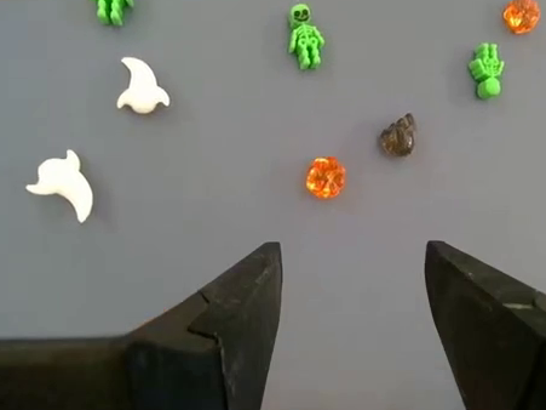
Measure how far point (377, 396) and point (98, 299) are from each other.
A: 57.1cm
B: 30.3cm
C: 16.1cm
C: 16.1cm
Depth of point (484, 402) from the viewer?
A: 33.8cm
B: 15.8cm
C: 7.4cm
C: 7.4cm
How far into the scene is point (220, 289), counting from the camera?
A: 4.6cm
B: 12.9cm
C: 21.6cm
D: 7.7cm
D: 7.7cm
